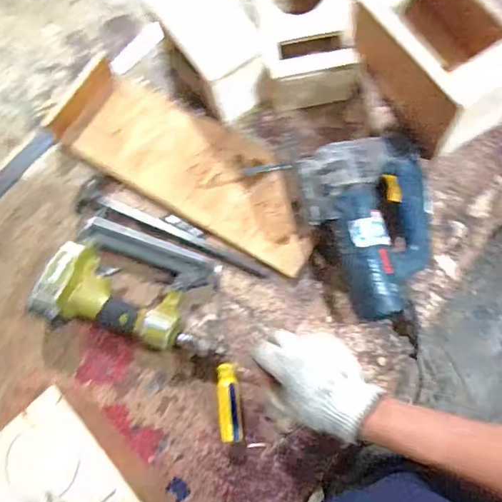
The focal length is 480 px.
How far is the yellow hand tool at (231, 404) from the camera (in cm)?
62.3
